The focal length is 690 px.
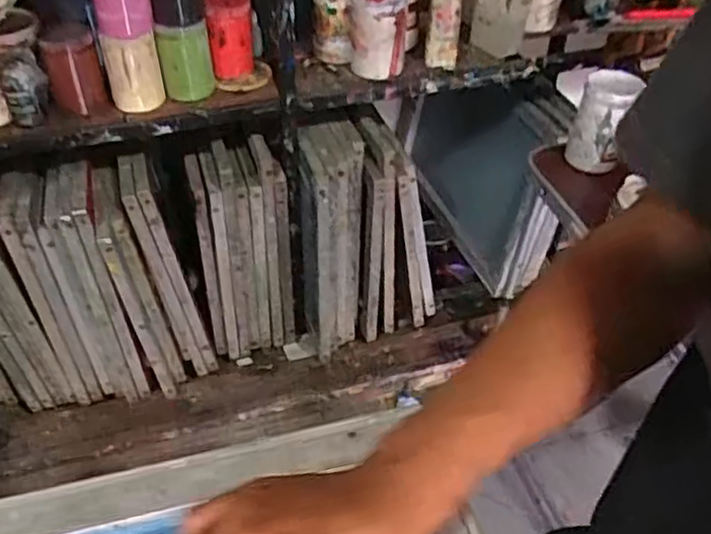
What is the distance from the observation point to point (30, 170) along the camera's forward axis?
134.6cm

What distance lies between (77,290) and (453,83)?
0.88 metres

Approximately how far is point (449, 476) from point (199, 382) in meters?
1.36

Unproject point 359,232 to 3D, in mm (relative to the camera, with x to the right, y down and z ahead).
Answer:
(8, -76, 1533)

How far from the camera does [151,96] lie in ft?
4.18

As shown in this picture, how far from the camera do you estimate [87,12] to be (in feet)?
4.17

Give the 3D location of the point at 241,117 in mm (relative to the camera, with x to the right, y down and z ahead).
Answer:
(-221, -290, 1342)

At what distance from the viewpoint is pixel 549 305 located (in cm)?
43.4

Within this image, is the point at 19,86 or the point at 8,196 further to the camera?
the point at 8,196

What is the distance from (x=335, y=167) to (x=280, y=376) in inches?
21.48

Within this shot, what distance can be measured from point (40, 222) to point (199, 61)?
1.401ft

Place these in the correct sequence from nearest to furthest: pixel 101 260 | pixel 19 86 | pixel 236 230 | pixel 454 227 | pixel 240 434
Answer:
1. pixel 19 86
2. pixel 101 260
3. pixel 236 230
4. pixel 240 434
5. pixel 454 227

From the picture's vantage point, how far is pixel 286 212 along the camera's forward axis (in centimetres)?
149.6

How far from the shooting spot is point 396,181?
1.42m

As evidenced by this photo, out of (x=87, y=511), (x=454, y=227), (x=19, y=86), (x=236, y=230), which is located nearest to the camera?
(x=87, y=511)

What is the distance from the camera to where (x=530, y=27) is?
1542 mm

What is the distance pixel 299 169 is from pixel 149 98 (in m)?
0.33

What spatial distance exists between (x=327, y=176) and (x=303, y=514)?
1.05 metres

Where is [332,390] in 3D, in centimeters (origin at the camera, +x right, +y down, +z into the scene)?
(-5.6, 30.1, 167.6)

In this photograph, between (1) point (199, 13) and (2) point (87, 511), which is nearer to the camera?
(2) point (87, 511)

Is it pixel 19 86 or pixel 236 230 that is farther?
pixel 236 230

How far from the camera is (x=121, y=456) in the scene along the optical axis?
1565 mm

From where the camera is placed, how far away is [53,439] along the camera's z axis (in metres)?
1.55
